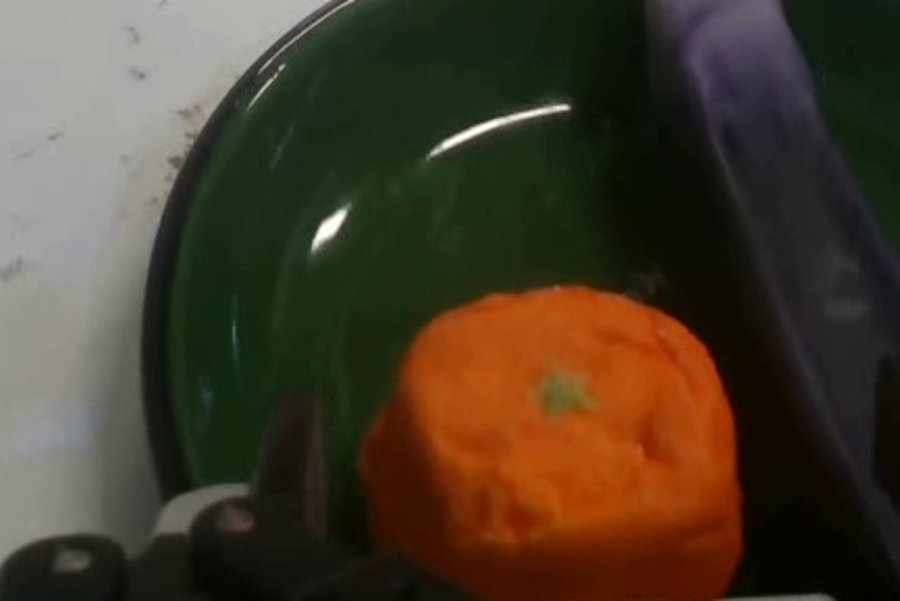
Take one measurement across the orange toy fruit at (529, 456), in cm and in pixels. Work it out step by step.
Real span ≈ 6.2 cm
Endpoints: (363, 478), (732, 430)
Span in pixels = √((732 - 363)² + (478 - 430)²) = 372 px
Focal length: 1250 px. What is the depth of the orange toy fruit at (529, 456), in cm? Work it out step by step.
Distance = focal length · real span / span in pixels = 1250 · 6.2 / 372 = 20.8 cm
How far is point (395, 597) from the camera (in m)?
0.112
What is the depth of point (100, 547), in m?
0.124
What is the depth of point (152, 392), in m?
0.215
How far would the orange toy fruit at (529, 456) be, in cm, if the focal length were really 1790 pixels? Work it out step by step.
Distance = focal length · real span / span in pixels = 1790 · 6.2 / 372 = 29.8 cm
